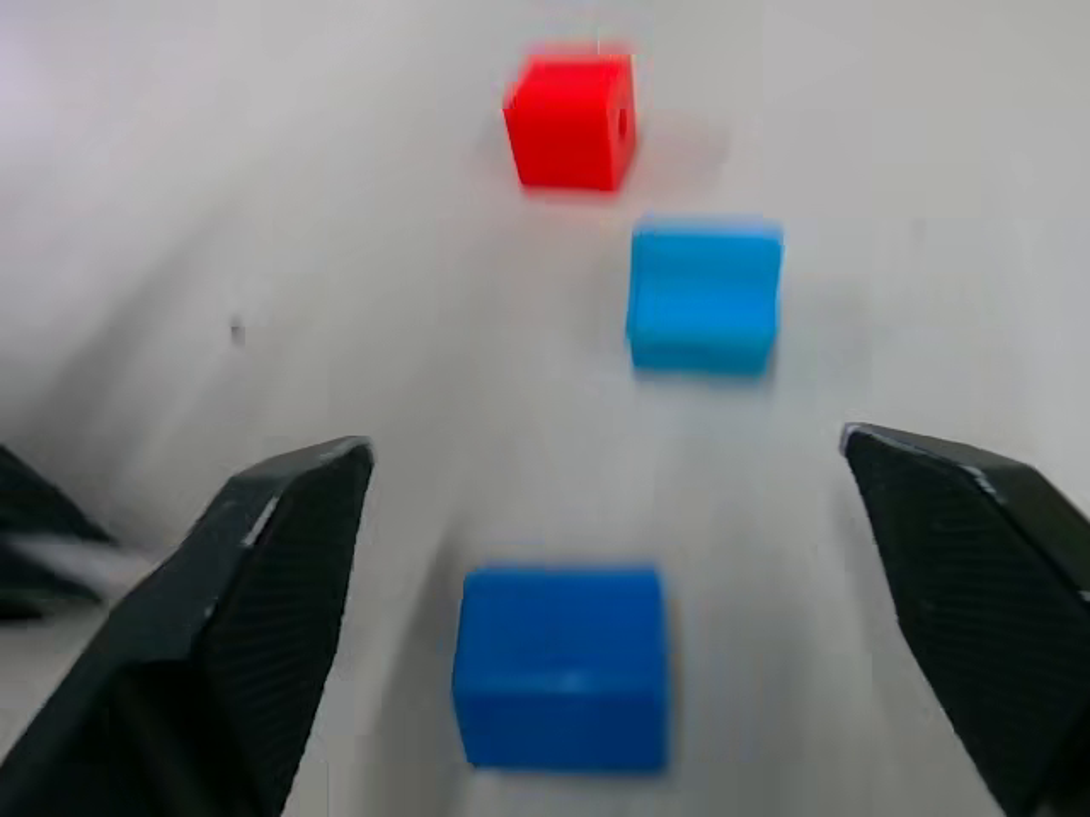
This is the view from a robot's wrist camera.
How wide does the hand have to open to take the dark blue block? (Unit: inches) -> 1.2
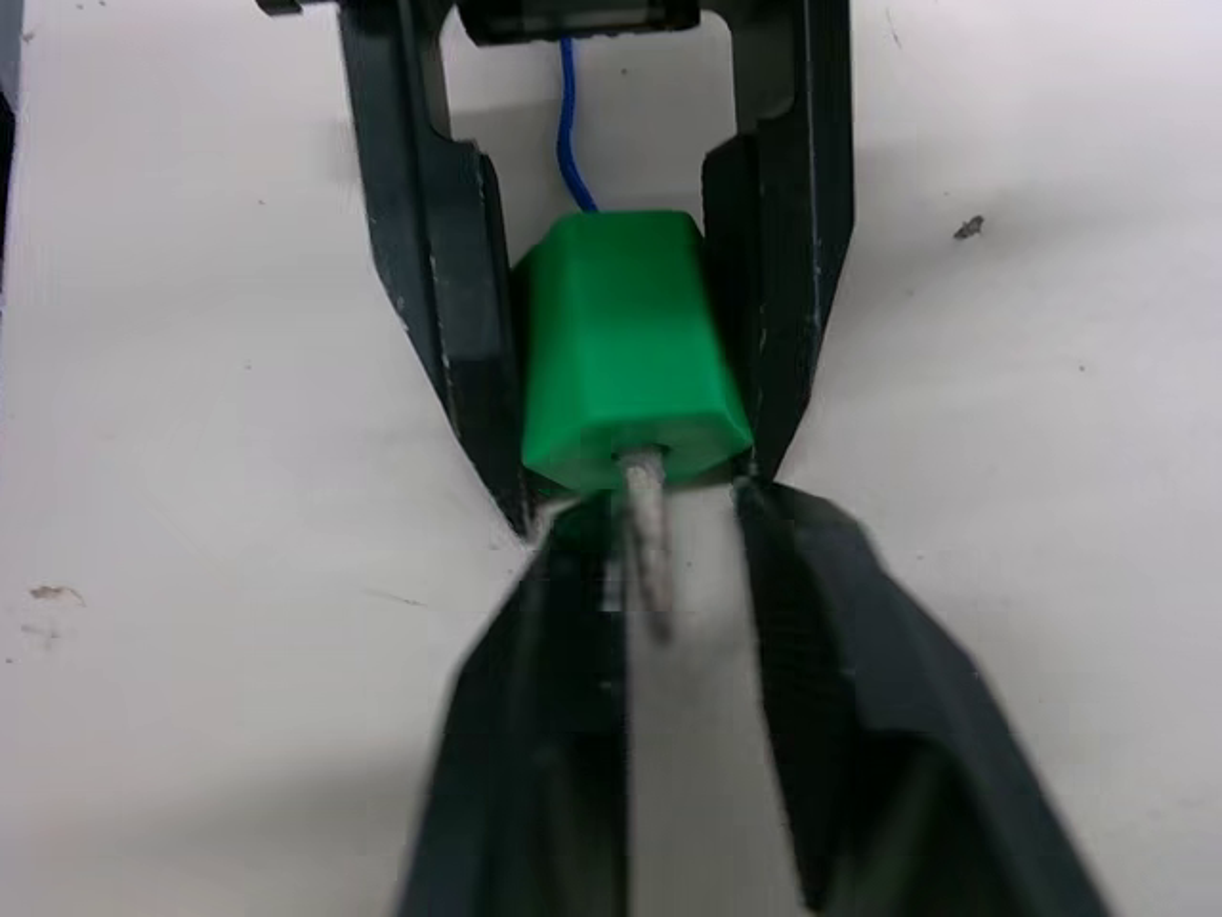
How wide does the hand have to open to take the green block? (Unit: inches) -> 1.0
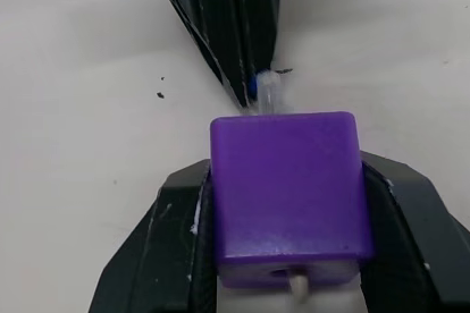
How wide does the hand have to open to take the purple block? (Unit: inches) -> 1.1
